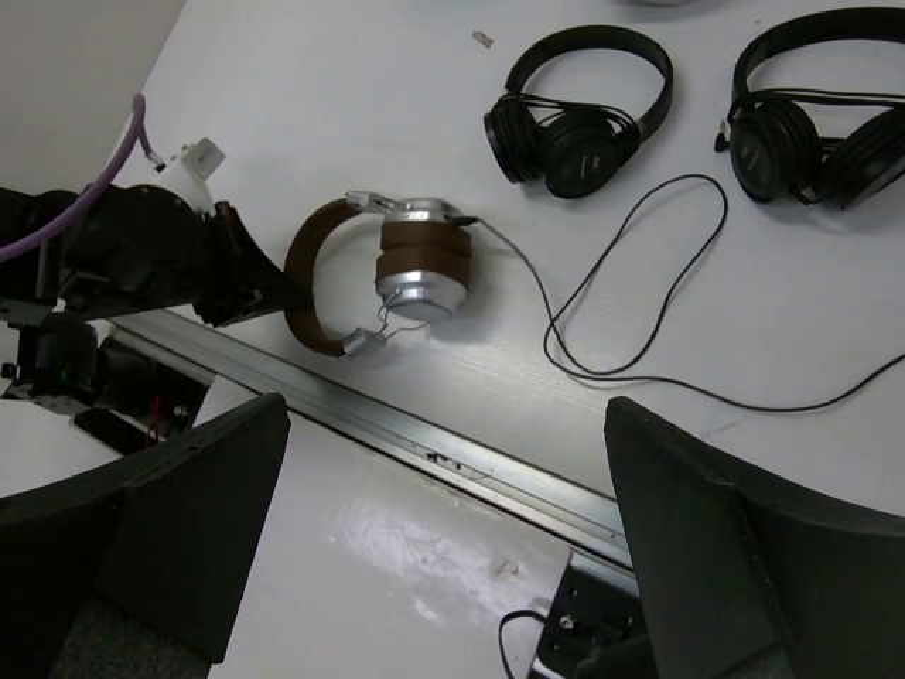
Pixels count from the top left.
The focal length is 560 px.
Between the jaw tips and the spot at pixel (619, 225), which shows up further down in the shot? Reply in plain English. In the shot, the jaw tips appear further down.
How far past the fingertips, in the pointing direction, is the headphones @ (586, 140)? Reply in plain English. The approach depth from the fingertips to the headphones @ (586, 140) is about 0.309 metres.
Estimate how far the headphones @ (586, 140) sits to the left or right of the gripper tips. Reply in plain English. Taken left-right from the claw, the headphones @ (586, 140) is located 0.097 metres right.
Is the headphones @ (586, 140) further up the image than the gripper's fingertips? Yes.
